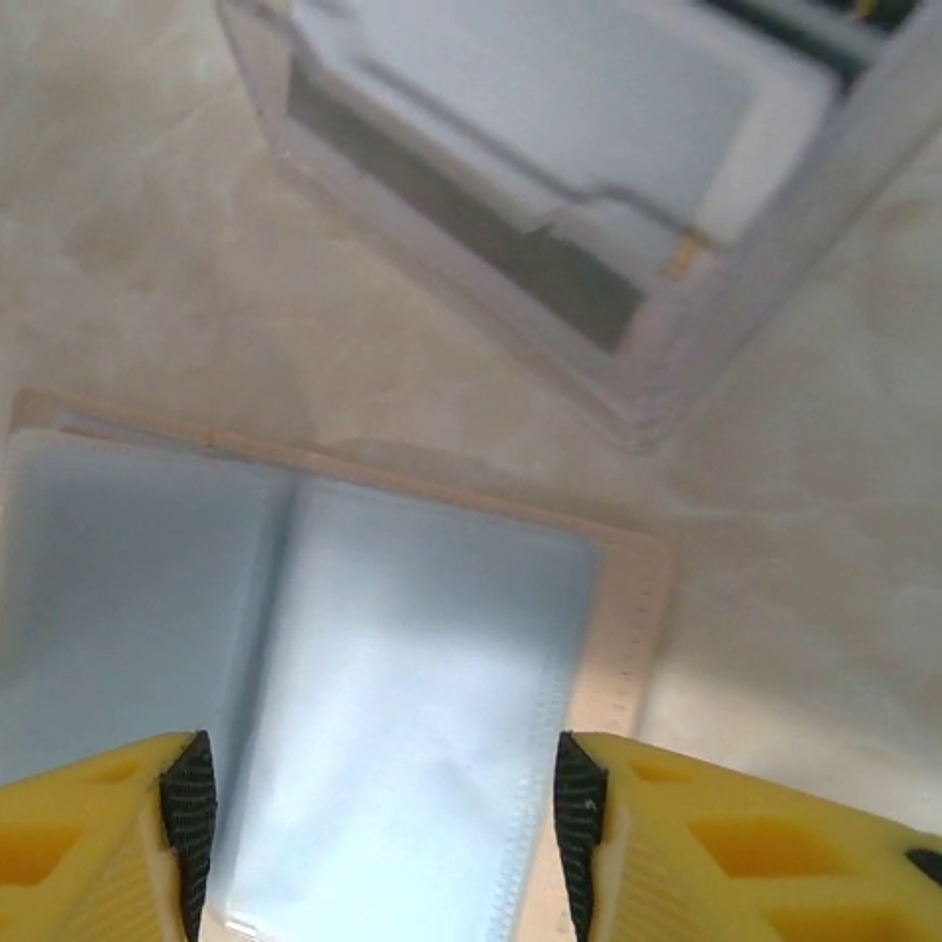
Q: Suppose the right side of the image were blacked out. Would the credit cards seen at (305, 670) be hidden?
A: no
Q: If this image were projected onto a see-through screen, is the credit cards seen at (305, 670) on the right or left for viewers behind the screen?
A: right
